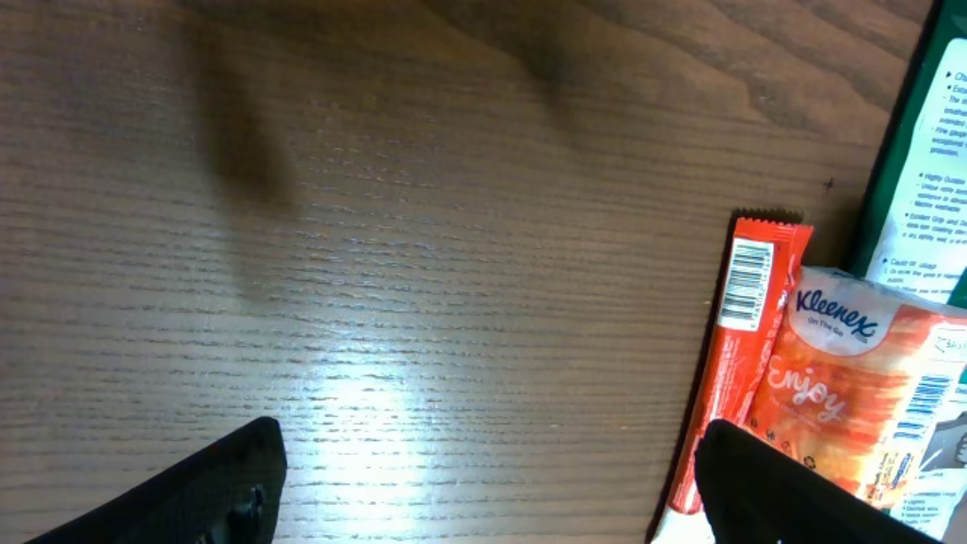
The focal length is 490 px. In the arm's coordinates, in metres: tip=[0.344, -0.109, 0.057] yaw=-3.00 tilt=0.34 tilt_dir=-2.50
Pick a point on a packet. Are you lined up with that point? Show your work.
Packet: at (868, 357)
Going straight down, the gripper lands at: (423, 320)
Error right in the picture ≈ 0.136 m
Error up in the picture ≈ -0.010 m
Picture right, in the arm's axes = (cos(yaw), sin(yaw)) = (cos(-3.00), sin(-3.00)) = (-0.990, -0.141)
Picture up, in the arm's axes = (-sin(yaw), cos(yaw)) = (0.141, -0.990)
Move = error right × picture right + error up × picture up = 0.136 × (-0.990, -0.141) + (-0.010) × (0.141, -0.990) = (-0.136, -0.009) m
New position = tip + move = (0.344, -0.109) + (-0.136, -0.009) = (0.208, -0.118) m
Length of the move = √((-0.136)² + (-0.009)²) = 0.136 m
Lined up (within 0.02 m)? 0.136 ≥ 0.02, so no
